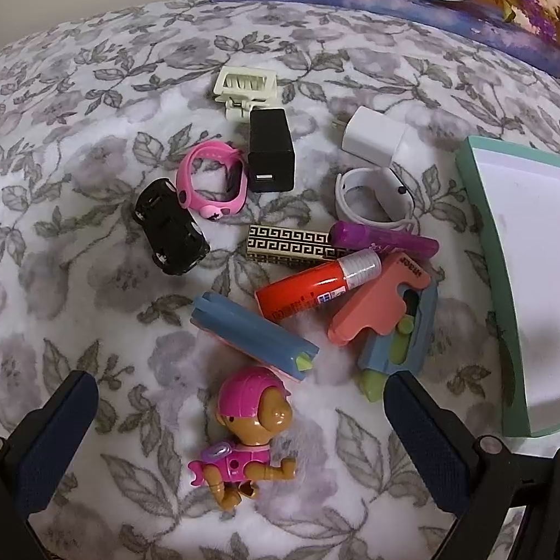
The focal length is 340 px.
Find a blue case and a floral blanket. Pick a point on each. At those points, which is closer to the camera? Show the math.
Blue case: pixel (229, 321), depth ~ 16.8 cm
Floral blanket: pixel (10, 269), depth ~ 23.9 cm
Compare the depths: 16.8 < 23.9
Closer: blue case
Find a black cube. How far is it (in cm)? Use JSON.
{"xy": [269, 157], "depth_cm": 20.8}
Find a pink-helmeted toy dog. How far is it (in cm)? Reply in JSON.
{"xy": [254, 408], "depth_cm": 15.3}
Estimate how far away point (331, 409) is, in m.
0.180
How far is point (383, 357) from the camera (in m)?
0.173
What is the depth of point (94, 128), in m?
0.279
